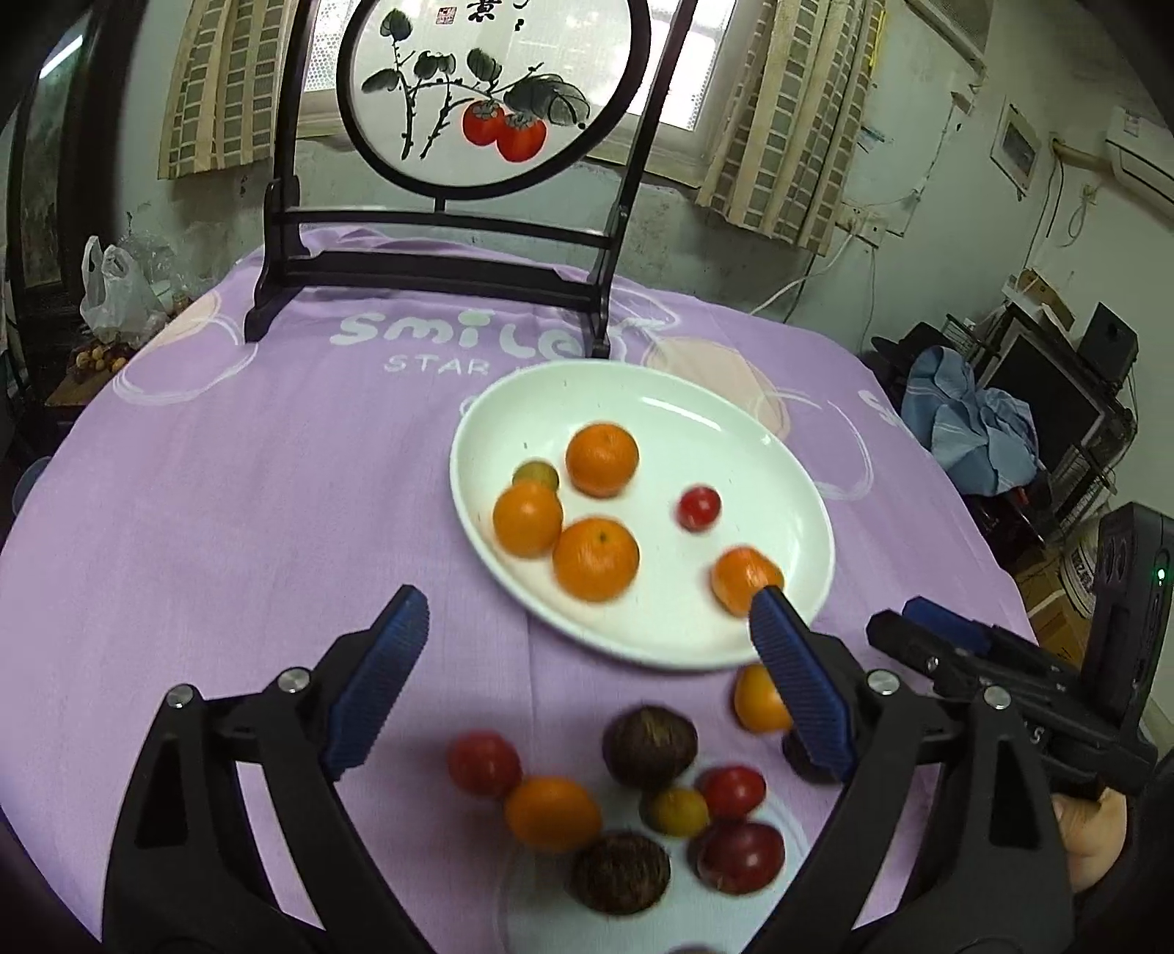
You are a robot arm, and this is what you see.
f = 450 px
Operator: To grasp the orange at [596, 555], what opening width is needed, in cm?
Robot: 4.2 cm
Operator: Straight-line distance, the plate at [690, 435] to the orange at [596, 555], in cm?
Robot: 17.6 cm
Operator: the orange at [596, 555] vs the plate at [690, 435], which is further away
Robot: The plate
